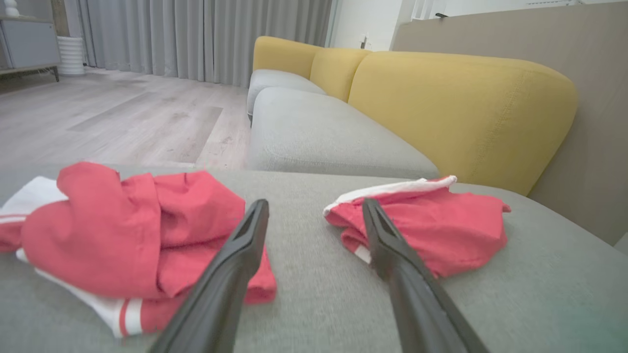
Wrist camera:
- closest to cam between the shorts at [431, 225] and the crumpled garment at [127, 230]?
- The crumpled garment.
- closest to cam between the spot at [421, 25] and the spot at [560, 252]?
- The spot at [560, 252].
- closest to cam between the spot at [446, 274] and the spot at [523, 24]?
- The spot at [446, 274].
